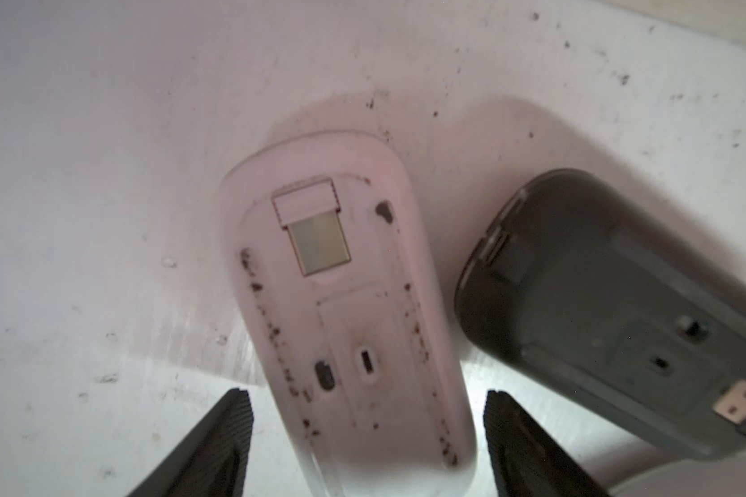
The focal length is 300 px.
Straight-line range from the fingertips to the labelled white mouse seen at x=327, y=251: 54 mm.
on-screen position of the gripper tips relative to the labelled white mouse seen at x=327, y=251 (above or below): Below.
